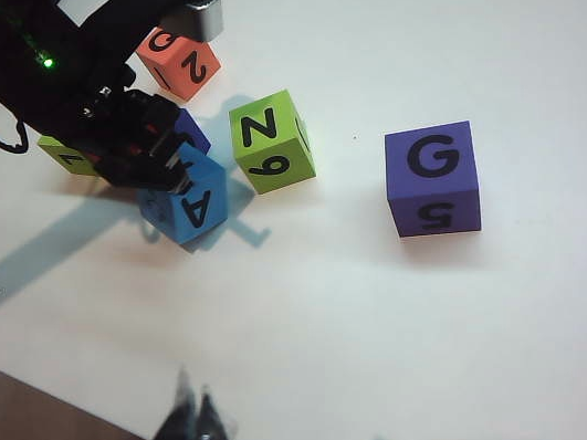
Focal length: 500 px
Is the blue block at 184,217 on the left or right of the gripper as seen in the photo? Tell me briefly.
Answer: From what I can see, left.
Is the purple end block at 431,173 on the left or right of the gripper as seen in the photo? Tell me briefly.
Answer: From what I can see, right.
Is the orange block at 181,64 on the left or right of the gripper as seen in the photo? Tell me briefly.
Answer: From what I can see, left.
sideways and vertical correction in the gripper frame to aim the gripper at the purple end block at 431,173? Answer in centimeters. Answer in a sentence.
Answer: The gripper should go 11.7 cm to the right and 5.8 cm down.
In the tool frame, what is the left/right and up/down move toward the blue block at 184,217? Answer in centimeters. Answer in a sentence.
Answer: The gripper should go 3.9 cm to the left and 11.7 cm down.
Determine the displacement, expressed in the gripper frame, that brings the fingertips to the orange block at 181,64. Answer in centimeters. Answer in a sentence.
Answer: Move the gripper 5.8 cm to the left, 5.3 cm down and 41.7 cm forward.
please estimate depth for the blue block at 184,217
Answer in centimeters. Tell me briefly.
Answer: Somewhere near 36.8 cm.
